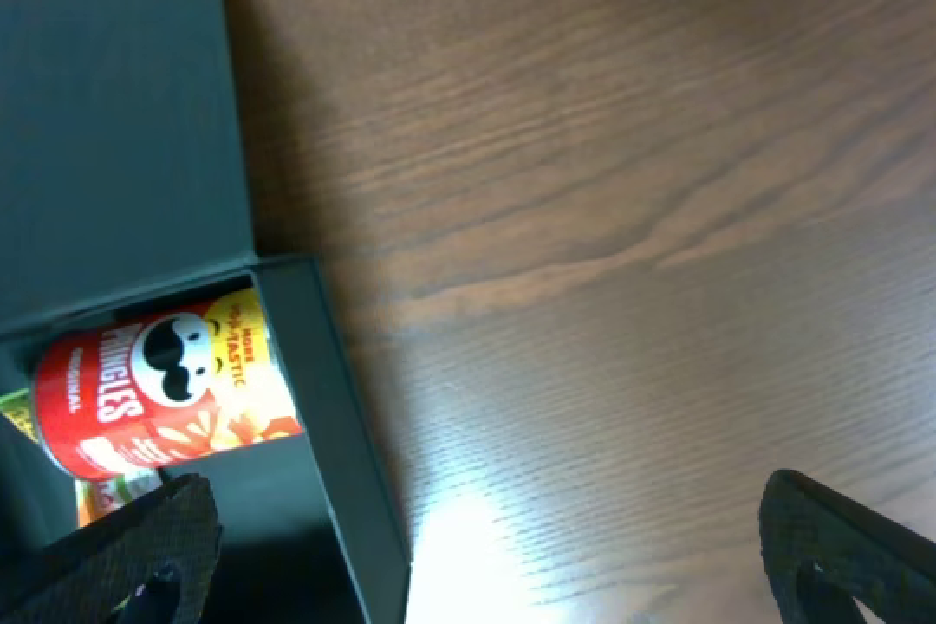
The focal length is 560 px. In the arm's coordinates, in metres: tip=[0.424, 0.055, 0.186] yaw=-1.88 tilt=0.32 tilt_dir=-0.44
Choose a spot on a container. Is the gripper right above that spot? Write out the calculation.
Container: pixel (347, 468)
Spot straight below the gripper: (465, 335)
Error right in the picture ≈ -0.053 m
Error up in the picture ≈ -0.052 m
Picture right, in the arm's axes = (cos(yaw), sin(yaw)) = (cos(-1.88), sin(-1.88)) = (-0.304, -0.953)
Picture up, in the arm's axes = (-sin(yaw), cos(yaw)) = (0.953, -0.304)
Move = error right · picture right + error up · picture up = -0.053 · (-0.304, -0.953) + (-0.052) · (0.953, -0.304) = (-0.033, 0.066) m
New position = tip + move = (0.424, 0.055) + (-0.033, 0.066) = (0.391, 0.121) m
Length of the move = √((-0.033)² + 0.066²) = 0.074 m
Lined up (within 0.02 m)? 0.074 ≥ 0.02, so no
